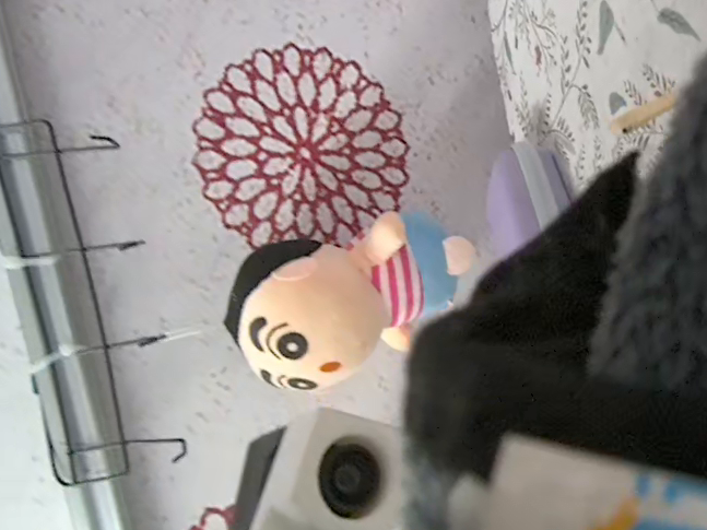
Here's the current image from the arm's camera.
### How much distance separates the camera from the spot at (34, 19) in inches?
26.2 inches.

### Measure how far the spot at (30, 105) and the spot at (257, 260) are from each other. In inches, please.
8.1 inches.

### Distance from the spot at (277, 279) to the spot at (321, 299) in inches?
1.3 inches.

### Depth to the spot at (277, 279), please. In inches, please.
21.7 inches.

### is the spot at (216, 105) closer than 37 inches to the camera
Yes.

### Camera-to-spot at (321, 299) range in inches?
21.9 inches.

